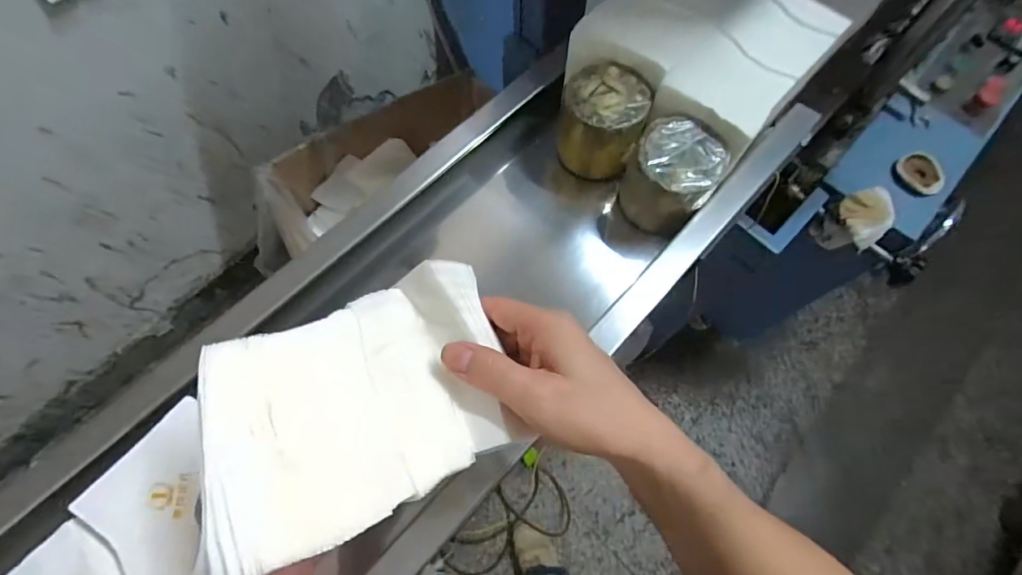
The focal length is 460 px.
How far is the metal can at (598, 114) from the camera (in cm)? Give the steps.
Edge pixels: (604, 61), (604, 180)
True span ≈ 13.9 cm
Span in the image = 180 − 61 = 119 px
Distance from the camera = focal length × true span / span in the image = 460 × 13.9 / 119 = 53.7 cm
